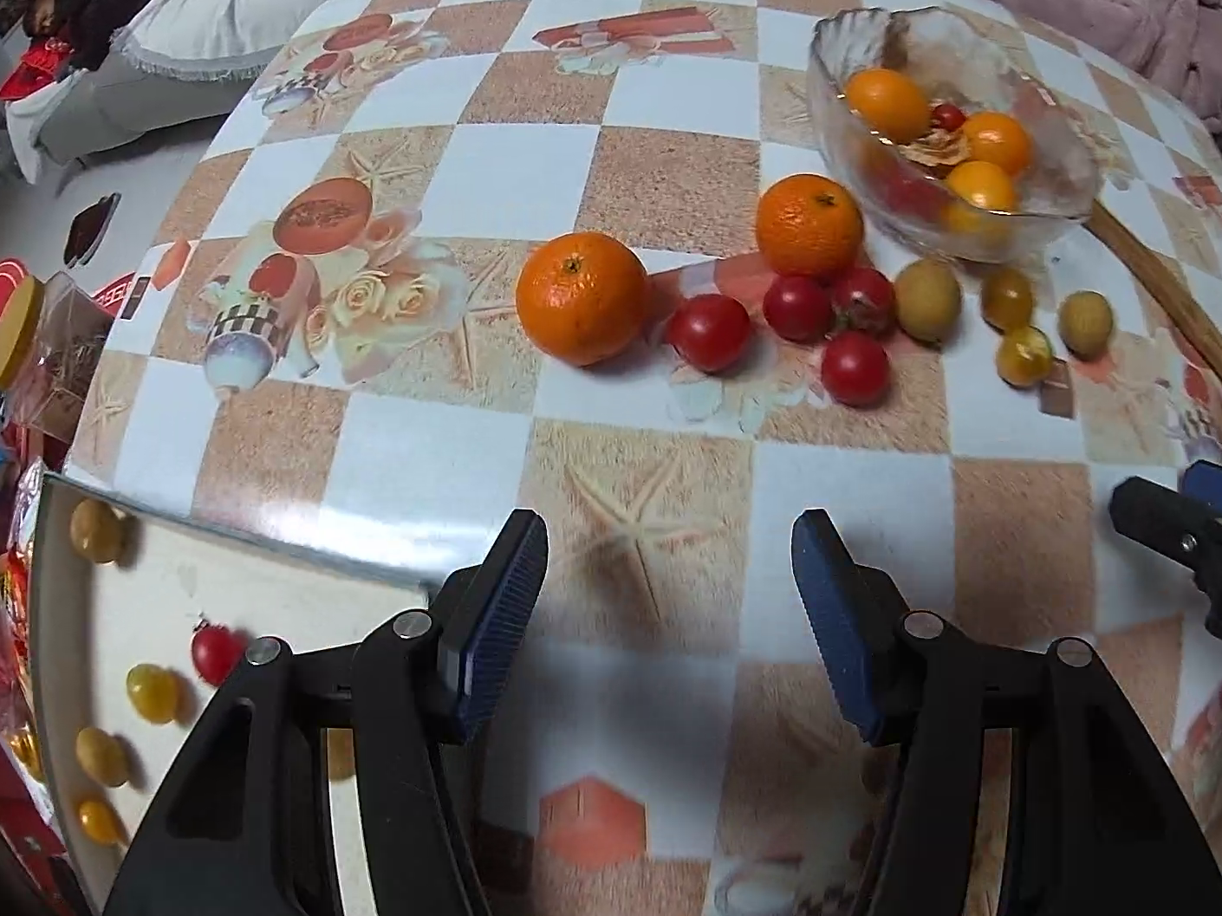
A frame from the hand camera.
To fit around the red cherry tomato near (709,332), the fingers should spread 2.3 cm.
